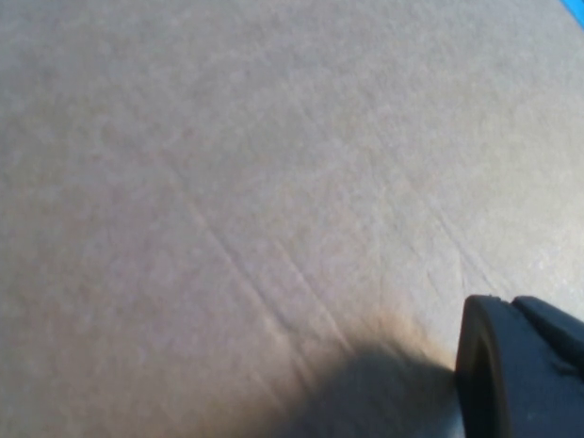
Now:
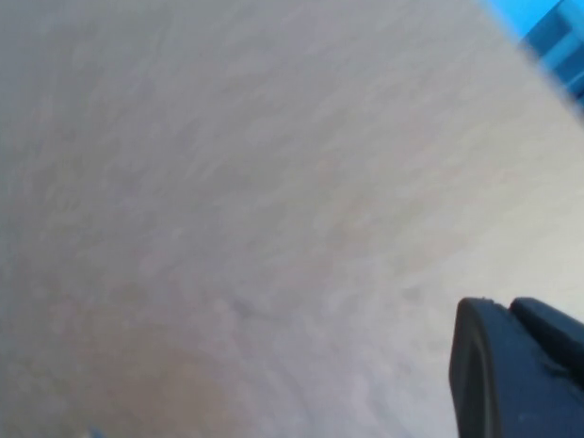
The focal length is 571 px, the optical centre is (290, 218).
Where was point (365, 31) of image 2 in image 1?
out of view
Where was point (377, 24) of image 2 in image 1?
out of view
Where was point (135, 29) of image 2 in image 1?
out of view
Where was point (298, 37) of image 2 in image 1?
out of view
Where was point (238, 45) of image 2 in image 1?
out of view
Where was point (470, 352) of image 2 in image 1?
on the gripper
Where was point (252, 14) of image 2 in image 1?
out of view
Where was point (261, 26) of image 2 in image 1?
out of view
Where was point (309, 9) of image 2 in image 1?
out of view
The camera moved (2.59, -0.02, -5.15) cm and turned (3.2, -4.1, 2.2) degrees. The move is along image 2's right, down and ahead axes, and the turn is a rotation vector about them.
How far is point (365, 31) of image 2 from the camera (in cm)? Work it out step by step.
In image 1: out of view, so can't triangulate
Estimated depth ≈ 40.5 cm
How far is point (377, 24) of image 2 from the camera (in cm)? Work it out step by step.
In image 1: out of view, so can't triangulate
Estimated depth ≈ 41.0 cm
